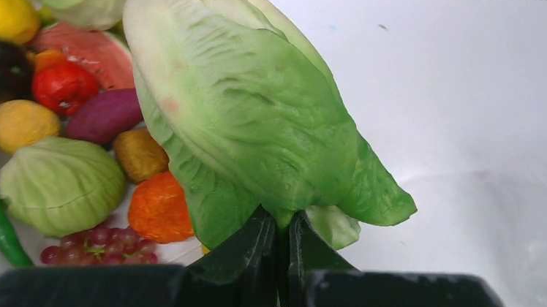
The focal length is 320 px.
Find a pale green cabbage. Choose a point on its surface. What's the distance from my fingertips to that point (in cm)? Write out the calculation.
Where the fingertips would meet: pixel (285, 209), depth ≈ 14.9 cm
Pale green cabbage: pixel (61, 184), depth ≈ 27.1 cm
Ahead = object depth - fingertip depth = 27.1 - 14.9 = 12.2 cm
Right of the fingertips ≈ -19.7 cm
Down from the fingertips ≈ -0.7 cm
Distance = sqrt(ahead^2 + right^2 + down^2) = sqrt(12.2^2 + (-19.7)^2 + (-0.7)^2) = 23.2 cm
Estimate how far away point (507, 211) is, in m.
0.481
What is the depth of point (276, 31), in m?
0.121
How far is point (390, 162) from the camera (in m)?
0.453
